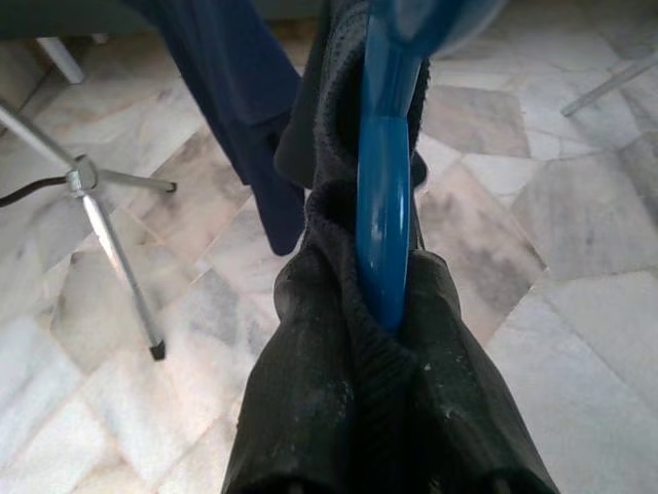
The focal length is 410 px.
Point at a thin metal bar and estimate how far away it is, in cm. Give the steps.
Position in the image: (99, 220)
Endpoints: (85, 191), (157, 346)
Apparent span = sqrt((157 - 85)^2 + (346 - 191)^2) = 171 px
True span: about 31.9 cm
Distance from the camera = focal length * true span / apparent span = 410 * 31.9 / 171 = 76.5 cm
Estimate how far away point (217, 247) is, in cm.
94.4
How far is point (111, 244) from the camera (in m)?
0.74
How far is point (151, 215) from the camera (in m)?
1.01
